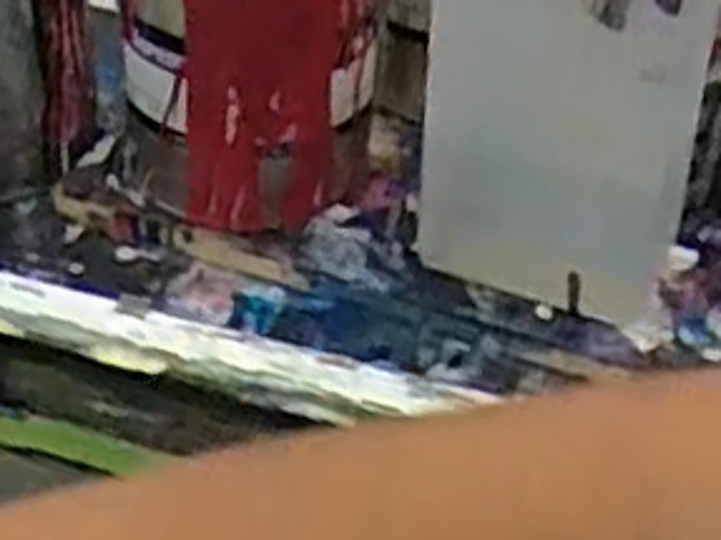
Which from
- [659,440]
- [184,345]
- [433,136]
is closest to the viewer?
[659,440]

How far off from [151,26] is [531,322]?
0.195 meters

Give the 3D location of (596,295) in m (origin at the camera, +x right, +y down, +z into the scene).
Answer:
(0.093, 0.010, 0.599)

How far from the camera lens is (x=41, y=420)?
0.539 metres

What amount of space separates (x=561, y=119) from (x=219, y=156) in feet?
0.483

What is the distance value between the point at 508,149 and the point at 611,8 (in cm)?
8.0

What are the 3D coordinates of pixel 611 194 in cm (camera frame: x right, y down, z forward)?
(9.5, -2.9, 57.0)

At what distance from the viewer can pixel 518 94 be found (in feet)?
1.823

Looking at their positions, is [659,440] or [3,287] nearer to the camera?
[659,440]

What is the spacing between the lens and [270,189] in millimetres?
627

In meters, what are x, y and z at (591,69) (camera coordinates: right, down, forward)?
(0.082, -0.071, 0.534)

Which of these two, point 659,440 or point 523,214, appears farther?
point 523,214

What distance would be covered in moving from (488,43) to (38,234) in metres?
0.263

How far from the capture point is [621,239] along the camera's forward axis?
1.915 feet

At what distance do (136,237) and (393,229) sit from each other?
0.114 meters

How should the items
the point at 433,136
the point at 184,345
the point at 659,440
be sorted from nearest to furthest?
the point at 659,440 < the point at 184,345 < the point at 433,136

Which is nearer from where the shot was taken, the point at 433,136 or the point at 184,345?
the point at 184,345

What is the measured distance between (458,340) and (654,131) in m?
0.122

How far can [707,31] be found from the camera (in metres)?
0.518

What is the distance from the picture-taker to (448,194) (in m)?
0.603

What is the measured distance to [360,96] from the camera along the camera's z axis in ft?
2.092

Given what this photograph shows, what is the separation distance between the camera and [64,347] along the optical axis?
1.723ft

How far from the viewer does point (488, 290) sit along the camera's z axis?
2.015 ft
